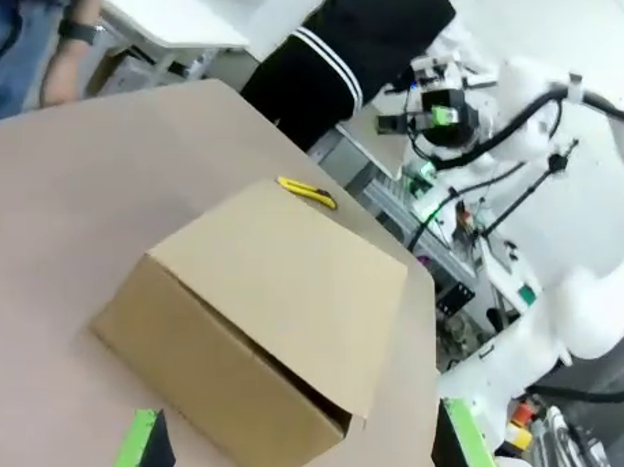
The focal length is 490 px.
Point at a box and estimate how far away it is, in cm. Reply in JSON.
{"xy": [255, 317], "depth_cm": 32.7}
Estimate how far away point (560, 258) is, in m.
3.295
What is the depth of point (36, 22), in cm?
50.8
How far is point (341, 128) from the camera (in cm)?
170.4
